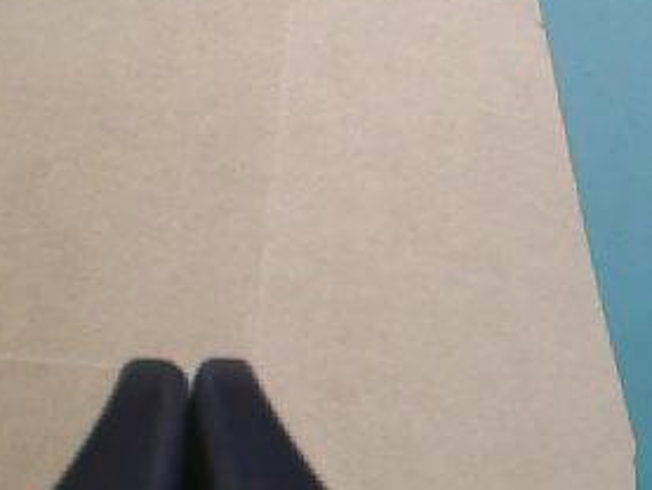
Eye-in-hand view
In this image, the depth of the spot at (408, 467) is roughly 316mm.
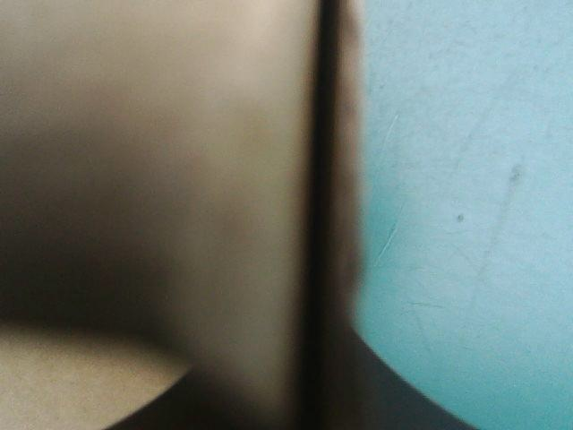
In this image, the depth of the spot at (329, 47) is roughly 261mm.
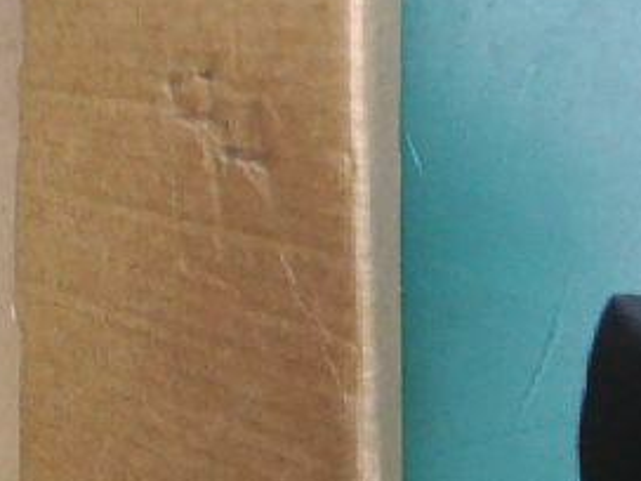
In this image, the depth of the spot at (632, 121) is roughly 290mm.
